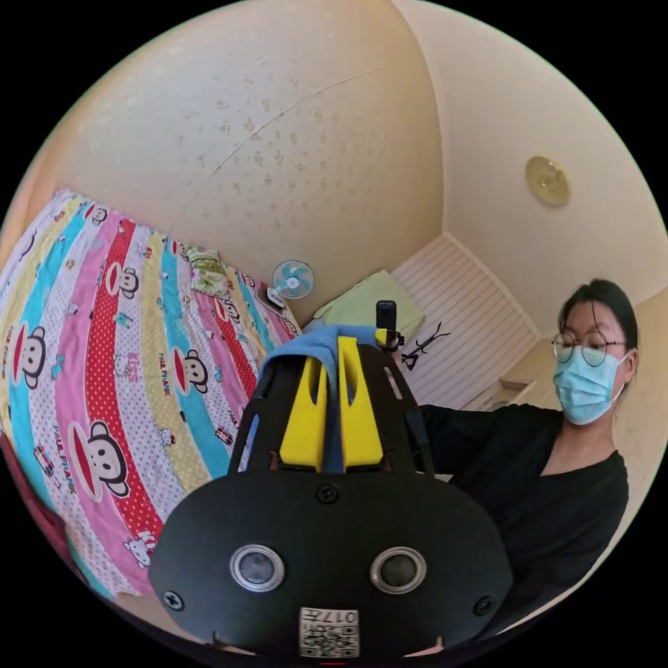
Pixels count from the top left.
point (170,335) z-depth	62 cm
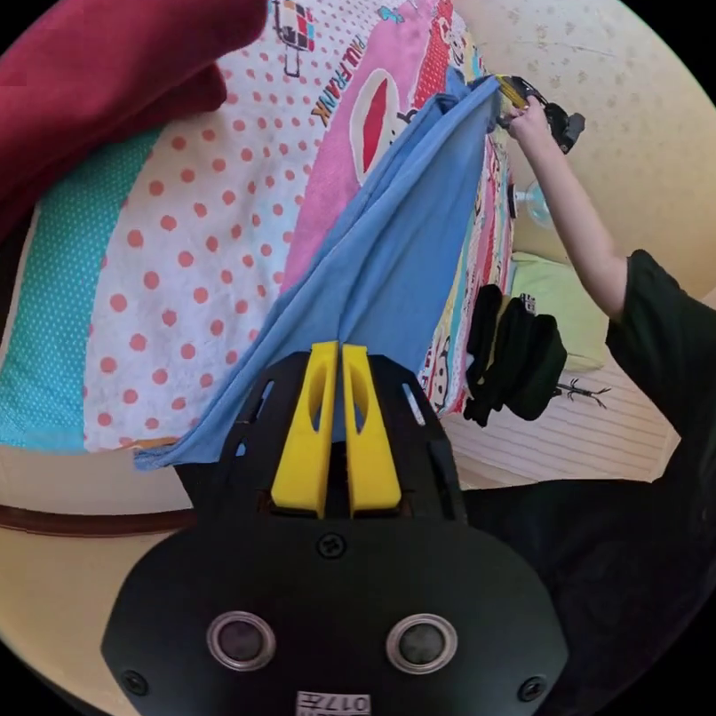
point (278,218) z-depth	15 cm
